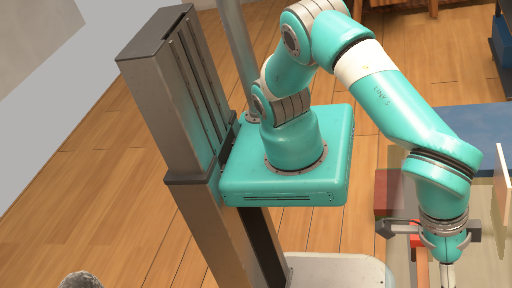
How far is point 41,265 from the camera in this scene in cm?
226.2

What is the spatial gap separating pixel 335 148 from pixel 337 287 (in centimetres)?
64.9

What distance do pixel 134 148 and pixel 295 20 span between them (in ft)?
7.888

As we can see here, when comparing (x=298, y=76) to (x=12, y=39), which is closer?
(x=298, y=76)

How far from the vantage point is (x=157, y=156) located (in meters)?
2.740

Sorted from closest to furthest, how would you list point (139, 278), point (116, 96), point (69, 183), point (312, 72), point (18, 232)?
point (312, 72), point (139, 278), point (18, 232), point (69, 183), point (116, 96)

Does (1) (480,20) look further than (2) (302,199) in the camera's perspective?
Yes

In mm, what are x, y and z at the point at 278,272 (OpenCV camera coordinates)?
(71, 405, 1443)

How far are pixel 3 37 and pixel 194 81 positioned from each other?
382.6 cm

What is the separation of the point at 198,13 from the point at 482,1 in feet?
8.186

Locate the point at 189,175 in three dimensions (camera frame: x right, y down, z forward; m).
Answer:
(-0.145, 0.069, 1.000)

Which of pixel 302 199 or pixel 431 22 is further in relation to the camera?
pixel 431 22

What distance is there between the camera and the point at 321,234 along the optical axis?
197.3cm

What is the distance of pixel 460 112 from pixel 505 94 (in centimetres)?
119.9

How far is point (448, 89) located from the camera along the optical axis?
2.534 meters

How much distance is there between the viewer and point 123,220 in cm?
236.8

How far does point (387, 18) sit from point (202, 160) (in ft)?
9.177

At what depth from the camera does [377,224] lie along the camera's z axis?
0.637 m

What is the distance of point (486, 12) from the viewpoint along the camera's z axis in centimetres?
308.0

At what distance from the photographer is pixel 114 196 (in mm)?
2544

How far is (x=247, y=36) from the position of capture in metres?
1.056

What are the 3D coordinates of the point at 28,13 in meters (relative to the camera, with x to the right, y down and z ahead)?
(-2.154, -1.236, 4.331)

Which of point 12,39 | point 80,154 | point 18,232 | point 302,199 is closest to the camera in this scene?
point 302,199
